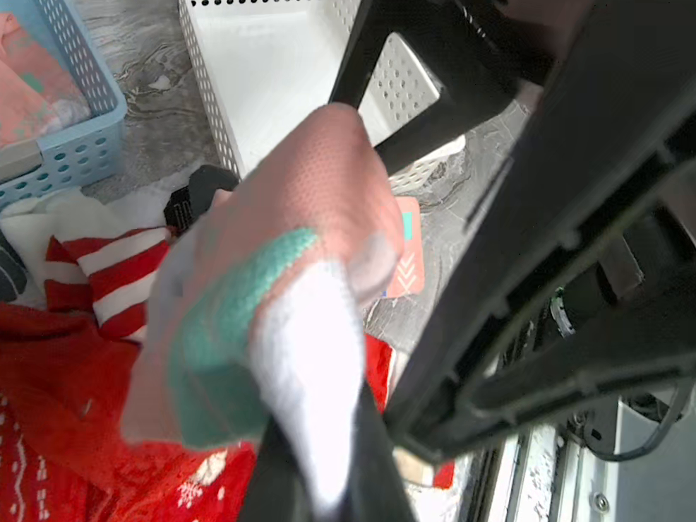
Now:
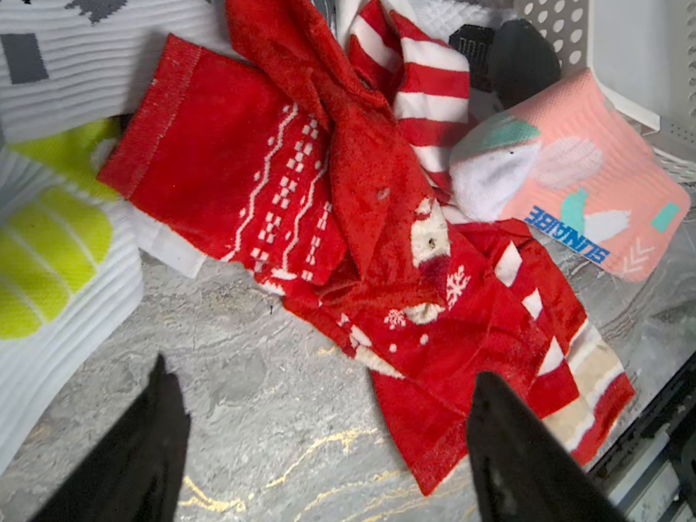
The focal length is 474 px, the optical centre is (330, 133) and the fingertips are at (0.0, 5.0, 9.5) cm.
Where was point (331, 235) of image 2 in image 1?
[55, 478]
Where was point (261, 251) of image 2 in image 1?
out of view
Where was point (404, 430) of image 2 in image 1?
out of view
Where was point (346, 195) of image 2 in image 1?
[39, 438]
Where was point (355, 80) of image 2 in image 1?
[50, 319]
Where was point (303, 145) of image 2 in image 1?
out of view
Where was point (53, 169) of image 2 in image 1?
out of view
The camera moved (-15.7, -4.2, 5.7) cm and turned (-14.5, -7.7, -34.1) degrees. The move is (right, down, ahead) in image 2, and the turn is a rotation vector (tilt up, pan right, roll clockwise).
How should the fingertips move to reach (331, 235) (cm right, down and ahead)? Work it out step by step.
Same point in image 1: (55, 478)
Lens distortion: small
With the camera's turn undone = (55, 478) rotated by (14.5, 7.7, 34.1) degrees = (63, 155)
Disparity in x = 63 - 331 = -268 px
Pixels from centre = 63 - 330 = -267 px
Depth = (focal length * move right - pixels from centre * move ahead) / disparity = (474 * (-15.7) - (-267) * 5.7) / (-268) = (-7441.8 - (-1521.9)) / (-268) = -5919.9 / (-268) = 22.1 cm
Right of the camera ~ 0.0 cm
Down from the camera ~ 4.5 cm
From the fingertips = (right, down, depth) - fingertips = (0.0, 4.5, 22.1) - (0.0, 5.0, 9.5) = (0.0, -0.5, 12.6) cm
Would closing now pinch that exact spot? no
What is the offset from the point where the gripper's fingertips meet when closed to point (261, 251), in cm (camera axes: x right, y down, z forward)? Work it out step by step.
Same point in image 1: out of view, so can't triangulate
Estimated depth ~ 22.4 cm
Right of the camera ~ -3.2 cm
Down from the camera ~ 5.3 cm
From the fingertips = (right, down, depth) - fingertips = (-3.2, 5.3, 22.4) - (0.0, 5.0, 9.5) = (-3.2, 0.3, 12.9) cm
Would closing now pinch that exact spot? no
